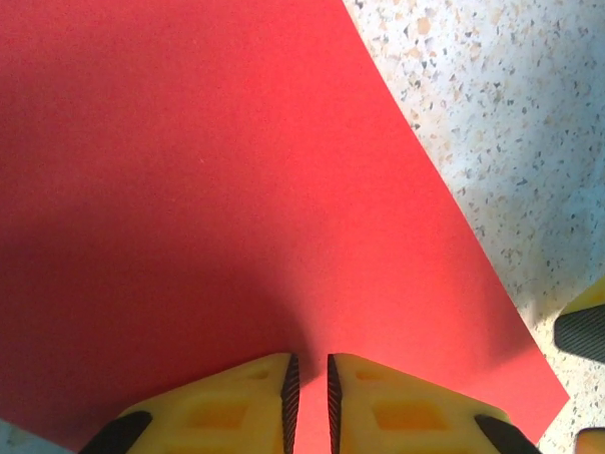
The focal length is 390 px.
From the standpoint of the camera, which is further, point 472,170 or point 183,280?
point 472,170

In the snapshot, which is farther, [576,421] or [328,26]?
[576,421]

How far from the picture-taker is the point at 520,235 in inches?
5.17

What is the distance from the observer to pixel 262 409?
0.06m

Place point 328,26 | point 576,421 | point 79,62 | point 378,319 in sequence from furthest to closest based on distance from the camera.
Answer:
1. point 576,421
2. point 378,319
3. point 328,26
4. point 79,62

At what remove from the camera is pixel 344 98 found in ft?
0.29

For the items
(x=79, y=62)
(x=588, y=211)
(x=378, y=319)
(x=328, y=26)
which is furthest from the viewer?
(x=588, y=211)

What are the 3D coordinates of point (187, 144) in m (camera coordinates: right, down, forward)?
(-0.021, -0.015, 0.073)

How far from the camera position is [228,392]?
70mm

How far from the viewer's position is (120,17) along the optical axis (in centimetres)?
6.4

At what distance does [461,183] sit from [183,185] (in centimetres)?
7.9

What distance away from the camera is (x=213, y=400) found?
0.228ft

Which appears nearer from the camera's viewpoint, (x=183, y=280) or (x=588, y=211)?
(x=183, y=280)

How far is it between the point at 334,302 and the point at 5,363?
0.07 m

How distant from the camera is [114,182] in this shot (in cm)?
6.8

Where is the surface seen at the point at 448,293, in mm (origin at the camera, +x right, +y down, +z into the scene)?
(44, 20, 116)

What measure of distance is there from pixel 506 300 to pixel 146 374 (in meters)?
0.12

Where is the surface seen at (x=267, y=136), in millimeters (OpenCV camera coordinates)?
(-7, -18, 80)

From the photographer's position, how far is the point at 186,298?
0.08 m

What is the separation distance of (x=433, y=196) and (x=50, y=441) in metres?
0.10

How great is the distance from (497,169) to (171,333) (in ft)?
0.34

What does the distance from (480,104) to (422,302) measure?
5.9 cm

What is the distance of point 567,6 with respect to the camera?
122 mm
